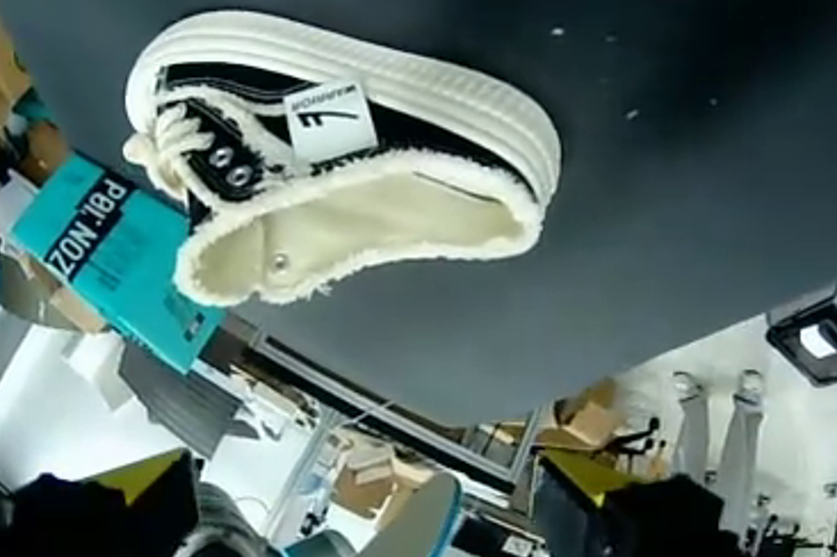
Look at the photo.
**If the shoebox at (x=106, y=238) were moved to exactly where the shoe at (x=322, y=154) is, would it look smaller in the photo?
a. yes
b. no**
b

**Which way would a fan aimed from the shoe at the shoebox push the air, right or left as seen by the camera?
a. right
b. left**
b

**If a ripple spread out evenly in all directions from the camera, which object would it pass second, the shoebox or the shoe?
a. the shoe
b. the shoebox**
b

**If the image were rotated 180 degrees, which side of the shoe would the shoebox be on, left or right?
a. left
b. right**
b

